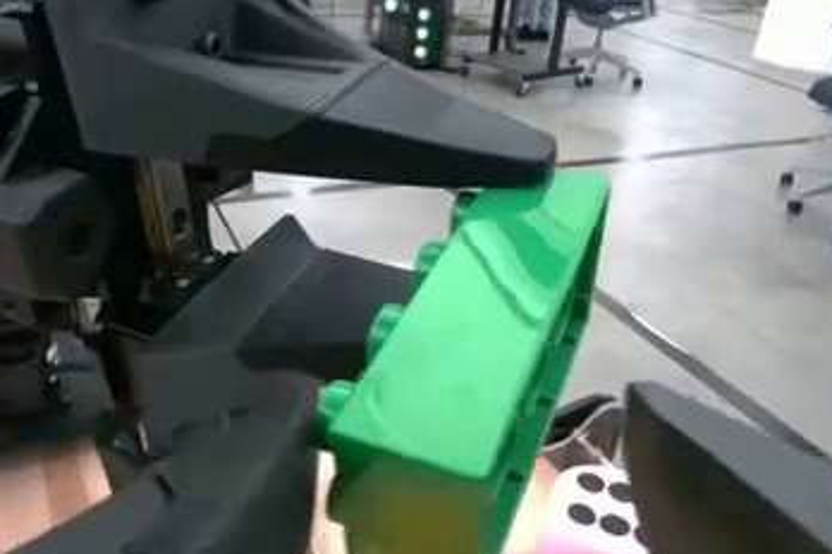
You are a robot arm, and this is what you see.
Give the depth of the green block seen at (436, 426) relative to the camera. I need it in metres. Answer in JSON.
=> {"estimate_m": 0.09}
